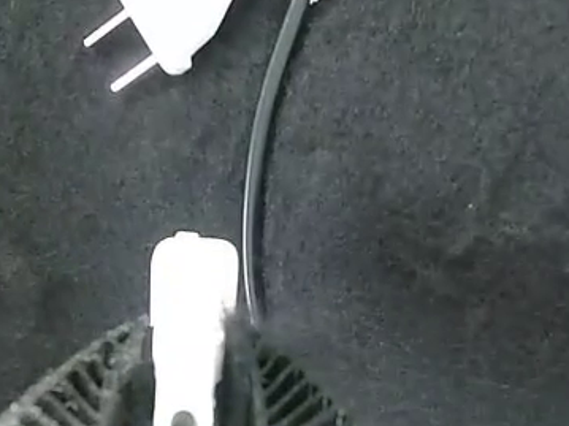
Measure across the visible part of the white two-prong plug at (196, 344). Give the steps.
Physical span ≈ 1.2 cm
Endpoints: (153, 341), (224, 346)
Span in pixels = √((224 - 153)² + (346 - 341)²) = 71 px
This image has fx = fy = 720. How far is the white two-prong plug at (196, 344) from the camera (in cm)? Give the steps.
Distance = focal length · physical span / span in pixels = 720 · 1.2 / 71 = 12.2 cm
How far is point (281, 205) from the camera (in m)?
0.180
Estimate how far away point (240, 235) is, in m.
0.182
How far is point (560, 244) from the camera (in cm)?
17.3
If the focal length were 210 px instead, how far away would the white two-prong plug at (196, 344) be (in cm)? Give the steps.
Distance = focal length · physical span / span in pixels = 210 · 1.2 / 71 = 3.5 cm
